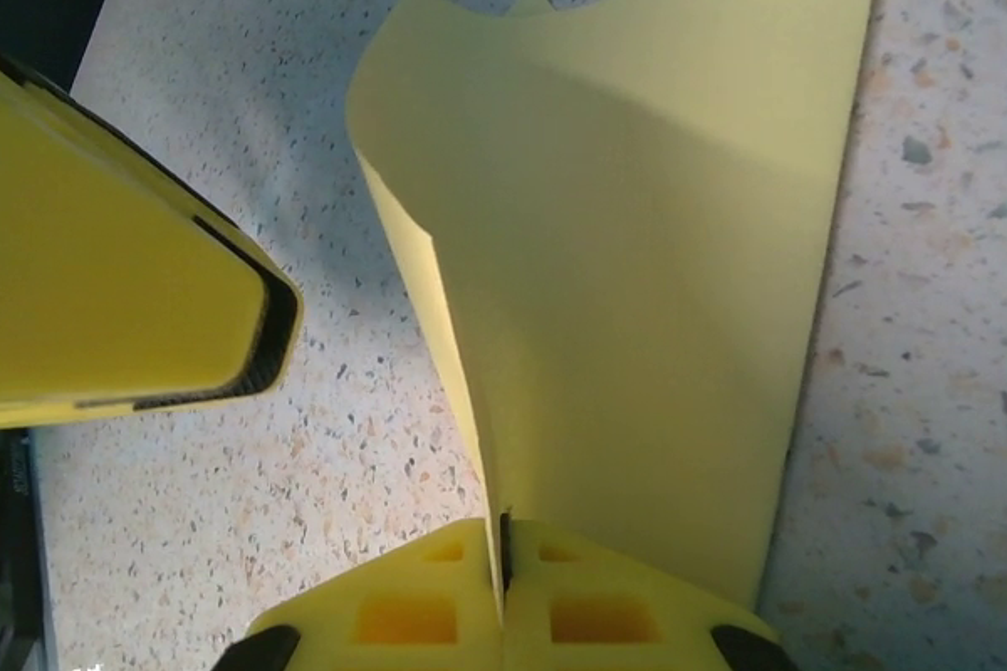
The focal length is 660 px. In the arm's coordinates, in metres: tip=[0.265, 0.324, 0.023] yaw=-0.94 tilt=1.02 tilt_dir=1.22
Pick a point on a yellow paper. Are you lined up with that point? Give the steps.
Yellow paper: at (605, 178)
Going straight down, the gripper lands at: (569, 553)
Error right in the image ~ 0.013 m
Error up in the image ~ 0.060 m
Image right, in the arm's axes = (cos(yaw), sin(yaw)) = (cos(-0.94), sin(-0.94)) = (0.590, -0.808)
Image up, in the arm's axes = (-sin(yaw), cos(yaw)) = (0.808, 0.590)
Move = error right * image right + error up * image up = 0.013 * (0.590, -0.808) + 0.060 * (0.808, 0.590) = (0.056, 0.025) m
New position = tip + move = (0.265, 0.324) + (0.056, 0.025) = (0.321, 0.349) m
Length of the move = sqrt(0.056**2 + 0.025**2) = 0.061 m
Lined up (within 0.02 m)? 0.061 >= 0.02, so no
